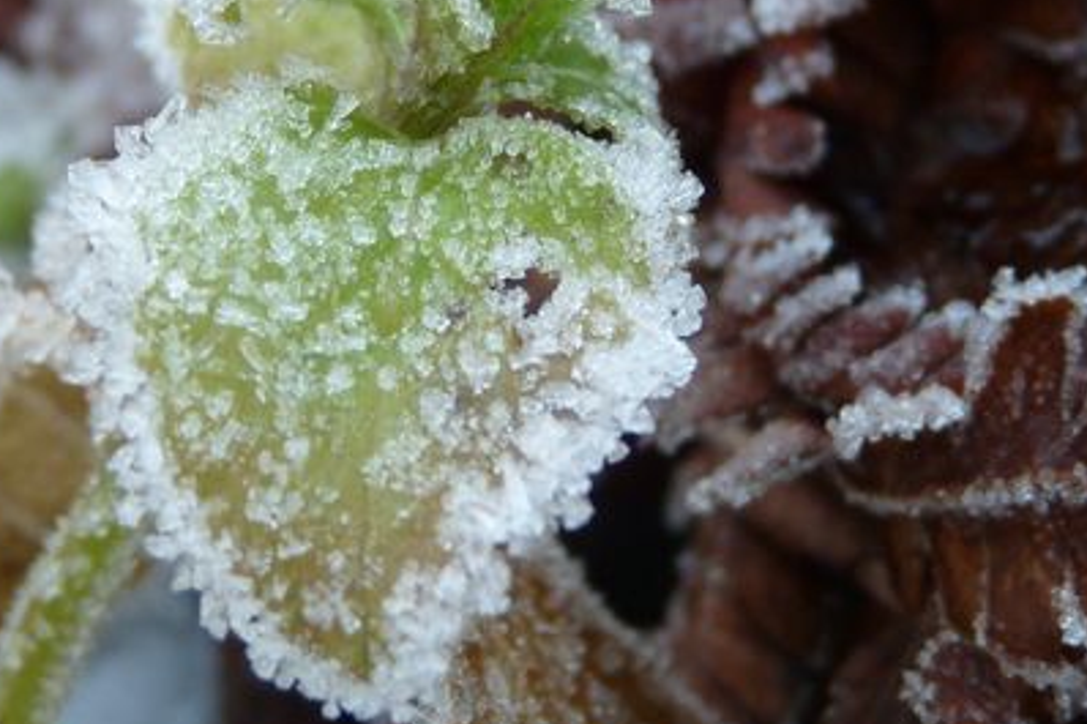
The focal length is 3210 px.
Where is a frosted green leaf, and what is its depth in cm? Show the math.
Location: (367, 362)
Opposite edges: (110, 454), (684, 247)
Size in the image = sqrt((684 - 110)^2 + (454 - 247)^2) = 610 px
Actual size: about 1.8 cm
Depth = focal length * actual size / size in the image = 3210 * 1.8 / 610 = 9.5 cm
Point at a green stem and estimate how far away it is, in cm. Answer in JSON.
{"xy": [34, 673], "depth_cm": 11.1}
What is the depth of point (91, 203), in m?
0.099
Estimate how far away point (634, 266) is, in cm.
9.8
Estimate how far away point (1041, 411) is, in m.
0.107
